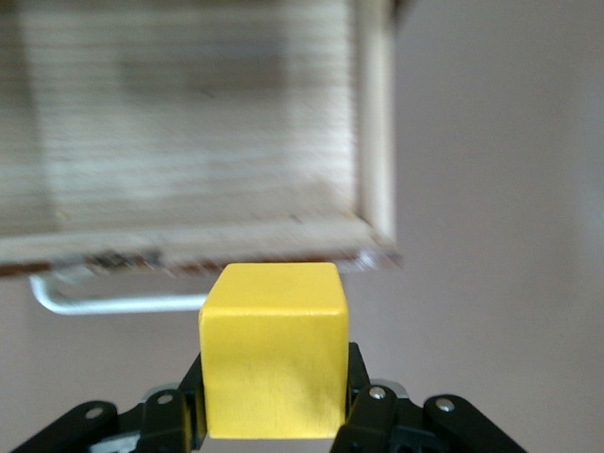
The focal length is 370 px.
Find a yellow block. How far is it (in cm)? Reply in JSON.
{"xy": [274, 320], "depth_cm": 12.2}
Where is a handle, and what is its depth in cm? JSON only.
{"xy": [47, 293], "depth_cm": 25.4}
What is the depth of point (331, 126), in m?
0.275
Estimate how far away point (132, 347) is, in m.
0.401
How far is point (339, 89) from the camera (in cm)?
27.2
